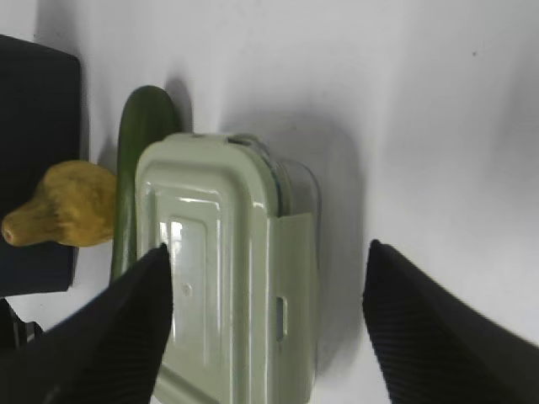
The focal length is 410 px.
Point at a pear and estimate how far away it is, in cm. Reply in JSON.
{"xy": [70, 209], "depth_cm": 29.9}
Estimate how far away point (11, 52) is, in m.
0.34
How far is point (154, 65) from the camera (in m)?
0.30
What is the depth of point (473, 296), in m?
0.17
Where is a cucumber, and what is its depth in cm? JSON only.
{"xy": [150, 117], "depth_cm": 26.3}
